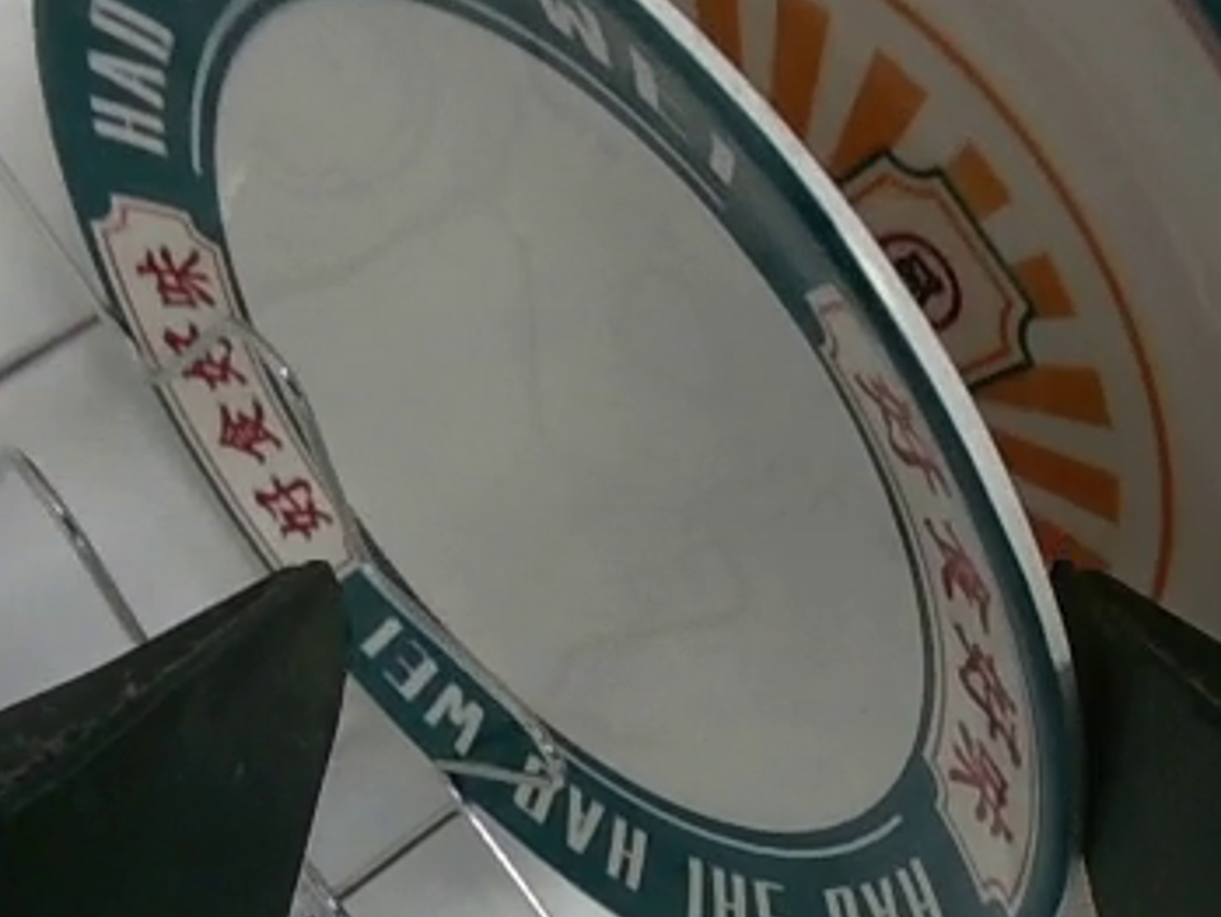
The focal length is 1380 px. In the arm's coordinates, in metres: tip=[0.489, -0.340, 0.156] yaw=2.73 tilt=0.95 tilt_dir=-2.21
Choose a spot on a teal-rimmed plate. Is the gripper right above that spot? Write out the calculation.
Teal-rimmed plate: at (561, 386)
Going straight down, the gripper lands at: (599, 566)
Offset right in the picture ≈ -0.008 m
Offset up in the picture ≈ 0.024 m
Picture right, in the arm's axes = (cos(yaw), sin(yaw)) = (cos(2.73), sin(2.73)) = (-0.916, 0.400)
Picture up, in the arm's axes = (-sin(yaw), cos(yaw)) = (-0.400, -0.916)
Move = offset right × picture right + offset up × picture up = -0.008 × (-0.916, 0.400) + 0.024 × (-0.400, -0.916) = (-0.002, -0.025) m
Target = tip + move = (0.489, -0.340) + (-0.002, -0.025) = (0.487, -0.365) m
Length of the move = √((-0.002)² + (-0.025)²) = 0.025 m
Lined up (within 0.02 m)? 0.025 ≥ 0.02, so no
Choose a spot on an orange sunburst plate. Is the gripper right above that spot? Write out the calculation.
Orange sunburst plate: at (1033, 278)
Going straight down, the gripper lands at: (599, 566)
Offset right in the picture ≈ 0.034 m
Offset up in the picture ≈ 0.033 m
Picture right, in the arm's axes = (cos(yaw), sin(yaw)) = (cos(2.73), sin(2.73)) = (-0.916, 0.400)
Picture up, in the arm's axes = (-sin(yaw), cos(yaw)) = (-0.400, -0.916)
Move = offset right × picture right + offset up × picture up = 0.034 × (-0.916, 0.400) + 0.033 × (-0.400, -0.916) = (-0.044, -0.017) m
Target = tip + move = (0.489, -0.340) + (-0.044, -0.017) = (0.445, -0.357) m
Length of the move = √((-0.044)² + (-0.017)²) = 0.047 m
Lined up (within 0.02 m)? 0.047 ≥ 0.02, so no
